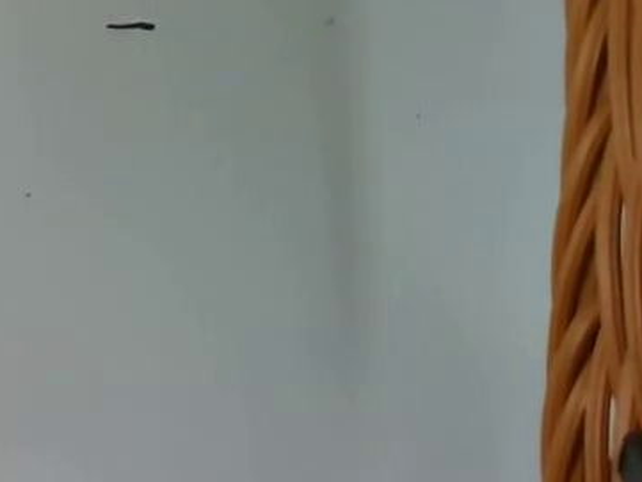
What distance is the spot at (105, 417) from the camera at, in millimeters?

323 millimeters

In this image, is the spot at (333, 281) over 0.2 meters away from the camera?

Yes

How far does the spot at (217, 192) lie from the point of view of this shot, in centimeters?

33.4 centimeters

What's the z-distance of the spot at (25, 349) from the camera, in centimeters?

30.8 centimeters

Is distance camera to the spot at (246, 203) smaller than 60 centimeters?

Yes

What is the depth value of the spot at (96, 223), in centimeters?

31.5 centimeters

